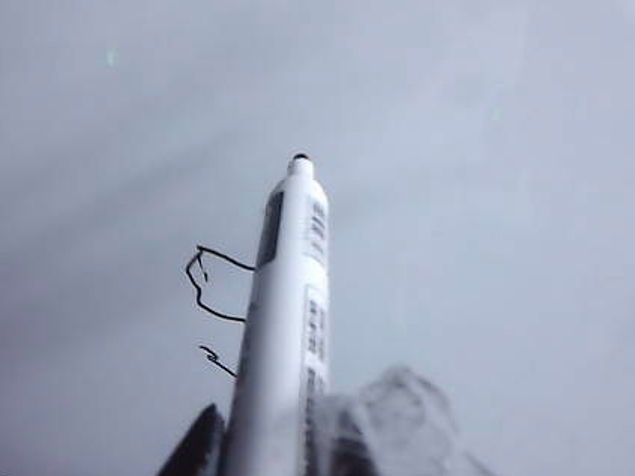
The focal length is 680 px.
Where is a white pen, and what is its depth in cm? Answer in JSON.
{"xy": [266, 472], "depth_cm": 8.6}
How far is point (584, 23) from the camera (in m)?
0.32
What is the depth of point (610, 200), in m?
0.36
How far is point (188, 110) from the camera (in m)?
0.40
